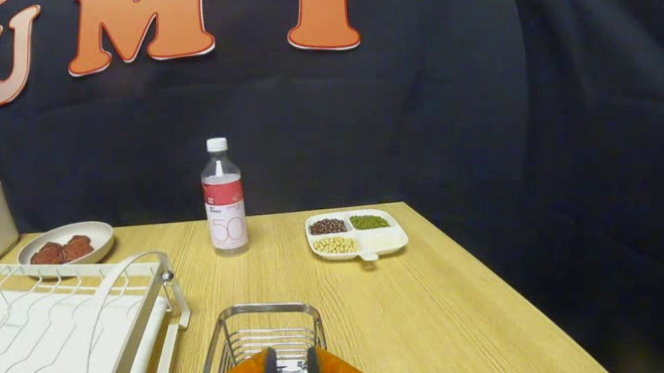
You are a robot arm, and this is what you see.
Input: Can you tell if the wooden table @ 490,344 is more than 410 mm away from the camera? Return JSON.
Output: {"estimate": false}
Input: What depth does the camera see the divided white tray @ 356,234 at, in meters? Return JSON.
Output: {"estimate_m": 0.497}
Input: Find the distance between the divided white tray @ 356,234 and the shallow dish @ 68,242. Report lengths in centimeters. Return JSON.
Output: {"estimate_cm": 51.3}
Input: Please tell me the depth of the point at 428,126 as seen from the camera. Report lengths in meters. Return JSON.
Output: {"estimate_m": 0.727}
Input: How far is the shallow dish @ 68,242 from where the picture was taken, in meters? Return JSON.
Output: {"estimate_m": 0.448}
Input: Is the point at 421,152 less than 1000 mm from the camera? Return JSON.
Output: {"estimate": true}
